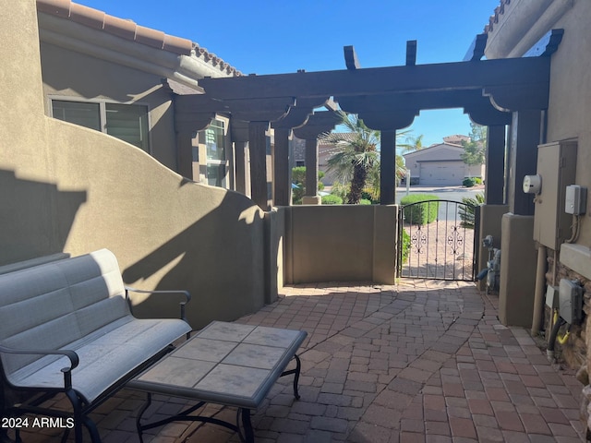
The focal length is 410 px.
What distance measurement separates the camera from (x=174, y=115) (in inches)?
283

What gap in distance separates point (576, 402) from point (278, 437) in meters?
2.39

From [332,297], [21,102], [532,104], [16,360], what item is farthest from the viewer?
[332,297]

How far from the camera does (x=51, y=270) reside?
10.5 feet

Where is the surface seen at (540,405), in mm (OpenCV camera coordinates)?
(1944, 1461, 3273)

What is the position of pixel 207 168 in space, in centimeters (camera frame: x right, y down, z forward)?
(-176, -106, 825)

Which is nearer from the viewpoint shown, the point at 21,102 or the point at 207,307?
the point at 21,102

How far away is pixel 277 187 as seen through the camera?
716cm

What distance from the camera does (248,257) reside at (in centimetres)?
557

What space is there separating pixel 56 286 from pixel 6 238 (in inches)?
22.3

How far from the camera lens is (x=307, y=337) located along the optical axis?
15.6 feet

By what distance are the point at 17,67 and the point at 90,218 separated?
4.55 ft

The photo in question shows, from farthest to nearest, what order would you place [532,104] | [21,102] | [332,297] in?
[332,297] → [532,104] → [21,102]

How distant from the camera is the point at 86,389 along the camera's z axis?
2.55m

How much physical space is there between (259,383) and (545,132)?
4516 millimetres

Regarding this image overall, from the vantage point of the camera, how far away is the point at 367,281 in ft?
23.6

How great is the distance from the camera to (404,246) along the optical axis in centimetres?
959

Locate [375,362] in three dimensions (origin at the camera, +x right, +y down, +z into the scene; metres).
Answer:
(0.80, 1.40, 4.12)

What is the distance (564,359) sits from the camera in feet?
13.1

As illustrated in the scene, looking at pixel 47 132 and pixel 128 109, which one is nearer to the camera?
pixel 47 132

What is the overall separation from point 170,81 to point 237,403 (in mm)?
6062

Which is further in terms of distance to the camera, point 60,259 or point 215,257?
point 215,257

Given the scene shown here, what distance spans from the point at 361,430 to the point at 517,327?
298cm
